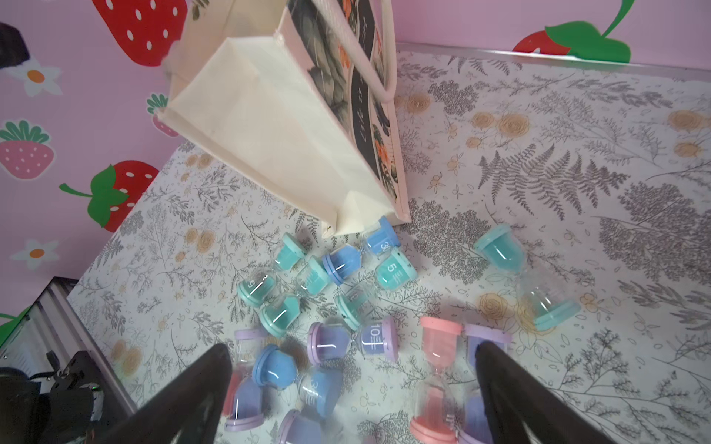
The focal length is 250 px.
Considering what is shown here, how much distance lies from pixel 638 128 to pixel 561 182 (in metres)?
0.112

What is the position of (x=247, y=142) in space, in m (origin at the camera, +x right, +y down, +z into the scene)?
(-0.087, -0.059, 0.209)

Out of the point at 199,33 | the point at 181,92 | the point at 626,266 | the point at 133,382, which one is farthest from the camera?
the point at 133,382

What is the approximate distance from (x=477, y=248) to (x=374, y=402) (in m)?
0.205

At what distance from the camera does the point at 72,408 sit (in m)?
0.346

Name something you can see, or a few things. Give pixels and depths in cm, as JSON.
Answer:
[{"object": "lone teal hourglass", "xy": [527, 277], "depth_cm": 28.1}]

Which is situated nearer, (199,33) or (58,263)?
(199,33)

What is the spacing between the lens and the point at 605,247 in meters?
0.274

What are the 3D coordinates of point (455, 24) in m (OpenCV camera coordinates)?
(0.183, -0.315, 0.436)

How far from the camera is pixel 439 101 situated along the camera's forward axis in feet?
1.356

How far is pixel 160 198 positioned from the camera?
0.534 m

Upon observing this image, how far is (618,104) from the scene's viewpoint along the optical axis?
32.6 cm

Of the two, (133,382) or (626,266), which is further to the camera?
(133,382)

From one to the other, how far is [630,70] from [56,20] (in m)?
0.906

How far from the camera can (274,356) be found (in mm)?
309

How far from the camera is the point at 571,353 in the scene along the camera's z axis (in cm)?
25.0

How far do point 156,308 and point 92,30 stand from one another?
49.5 cm

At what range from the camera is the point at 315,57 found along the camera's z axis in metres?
0.170
